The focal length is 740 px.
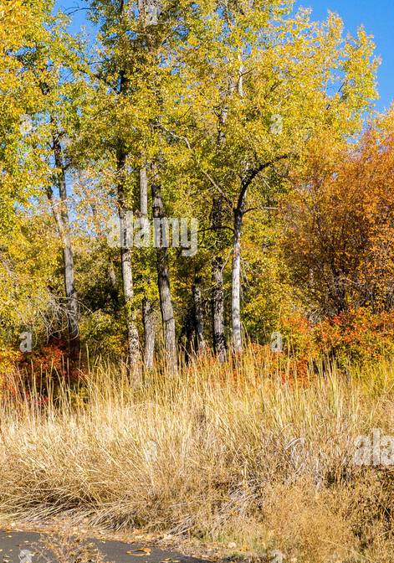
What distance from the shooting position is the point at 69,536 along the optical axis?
24.2 ft

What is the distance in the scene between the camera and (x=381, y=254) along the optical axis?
17883 millimetres

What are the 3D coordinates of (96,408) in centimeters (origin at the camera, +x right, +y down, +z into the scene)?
(-156, 197, 1147)

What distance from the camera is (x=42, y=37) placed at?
59.4ft

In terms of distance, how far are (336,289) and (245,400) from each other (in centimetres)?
889

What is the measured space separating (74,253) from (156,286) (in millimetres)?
4973

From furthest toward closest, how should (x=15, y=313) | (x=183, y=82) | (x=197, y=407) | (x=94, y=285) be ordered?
(x=94, y=285) → (x=183, y=82) → (x=15, y=313) → (x=197, y=407)

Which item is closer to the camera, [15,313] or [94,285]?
[15,313]

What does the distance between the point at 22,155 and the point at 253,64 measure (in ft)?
30.0

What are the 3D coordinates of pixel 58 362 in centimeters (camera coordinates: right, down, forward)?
(-465, 269, 2459)

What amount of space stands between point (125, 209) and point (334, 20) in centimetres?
1269

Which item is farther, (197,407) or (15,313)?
(15,313)

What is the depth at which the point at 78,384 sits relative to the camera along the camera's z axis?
55.3 ft

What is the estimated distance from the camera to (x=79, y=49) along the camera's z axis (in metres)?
22.5

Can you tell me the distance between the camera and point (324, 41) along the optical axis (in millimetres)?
30222

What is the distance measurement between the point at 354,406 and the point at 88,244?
19.5 m

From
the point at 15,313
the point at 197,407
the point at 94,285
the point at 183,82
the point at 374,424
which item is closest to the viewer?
the point at 374,424

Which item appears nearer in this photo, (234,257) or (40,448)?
(40,448)

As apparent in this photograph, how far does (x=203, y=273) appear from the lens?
99.2ft

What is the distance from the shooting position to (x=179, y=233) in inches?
1056

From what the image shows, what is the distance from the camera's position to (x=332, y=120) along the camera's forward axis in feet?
95.4

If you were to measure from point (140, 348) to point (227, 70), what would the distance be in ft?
35.9

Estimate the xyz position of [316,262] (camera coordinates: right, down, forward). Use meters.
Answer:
(3.06, -0.49, 19.28)
